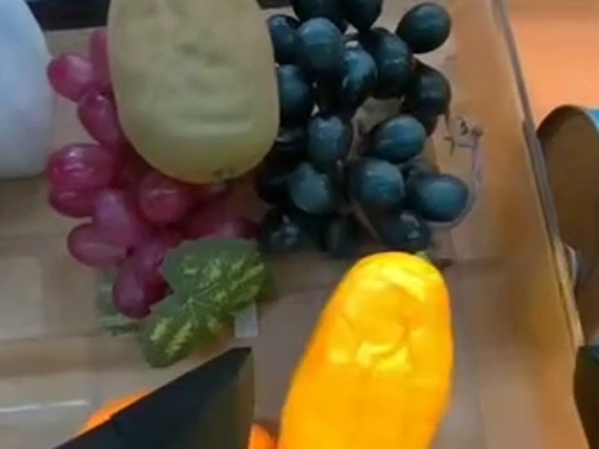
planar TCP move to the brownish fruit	5.9cm left, 5.5cm up
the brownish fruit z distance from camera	16.1cm
